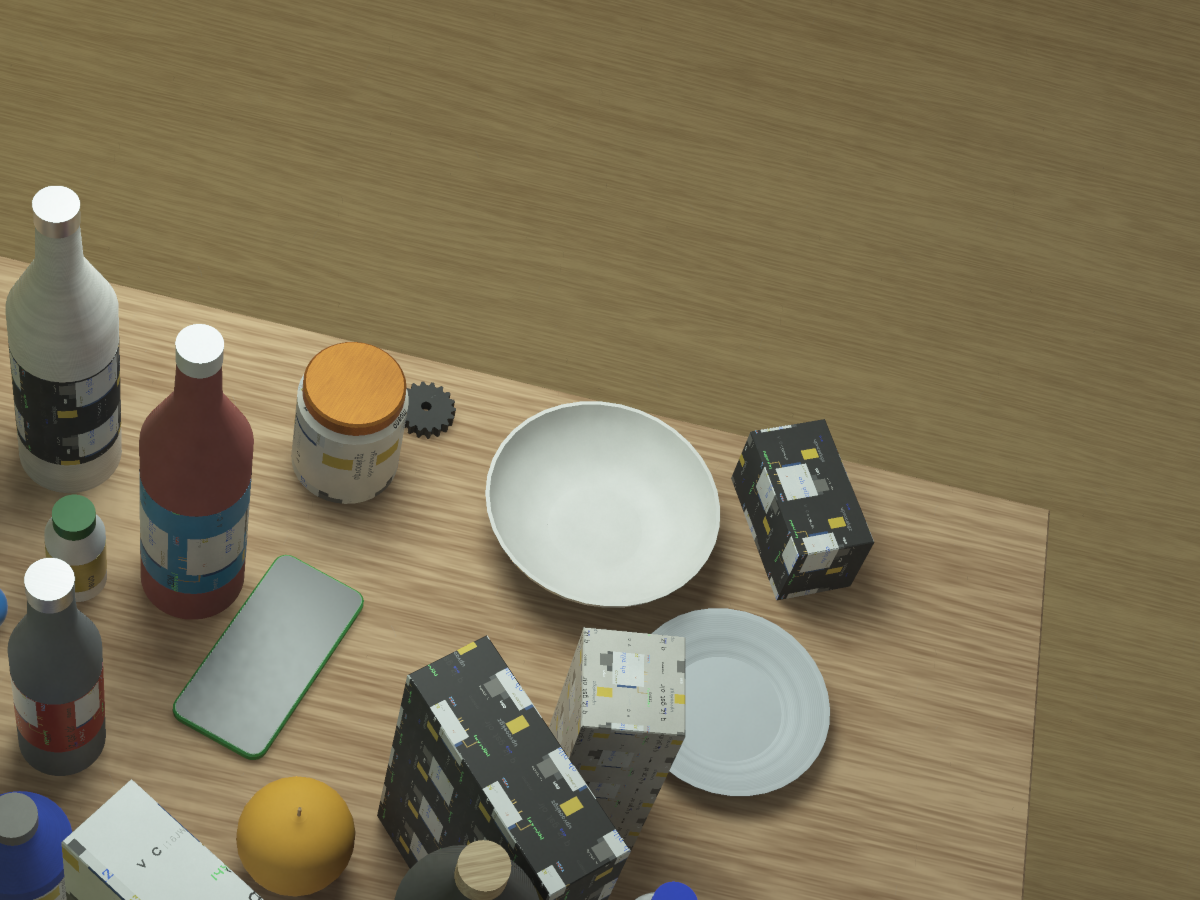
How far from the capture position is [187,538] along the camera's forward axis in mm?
1521

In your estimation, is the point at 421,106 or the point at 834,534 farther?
the point at 421,106

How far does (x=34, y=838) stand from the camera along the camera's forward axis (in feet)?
4.536

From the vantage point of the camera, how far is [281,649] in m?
1.611

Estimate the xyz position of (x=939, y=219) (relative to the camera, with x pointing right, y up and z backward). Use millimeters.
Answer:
(442, 300, -2876)

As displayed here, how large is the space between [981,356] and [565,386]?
536 millimetres

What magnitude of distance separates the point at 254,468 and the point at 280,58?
1.255 meters

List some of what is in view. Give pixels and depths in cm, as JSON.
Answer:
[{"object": "box", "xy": [801, 509], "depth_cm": 167.7}, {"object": "plate", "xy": [746, 703], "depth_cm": 165.7}]

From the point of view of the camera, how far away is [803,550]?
5.439 feet

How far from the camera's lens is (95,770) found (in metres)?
1.547

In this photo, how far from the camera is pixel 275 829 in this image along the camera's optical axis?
147.1 centimetres

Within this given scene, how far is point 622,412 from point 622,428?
1.4 centimetres

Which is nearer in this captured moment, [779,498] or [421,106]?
[779,498]

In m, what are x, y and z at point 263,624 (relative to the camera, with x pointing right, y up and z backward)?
(-0.246, -0.128, -1.620)

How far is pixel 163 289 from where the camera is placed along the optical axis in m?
2.613

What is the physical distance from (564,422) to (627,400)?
2.996ft

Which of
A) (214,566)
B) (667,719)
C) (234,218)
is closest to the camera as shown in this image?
(667,719)

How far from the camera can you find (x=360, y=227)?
2711mm
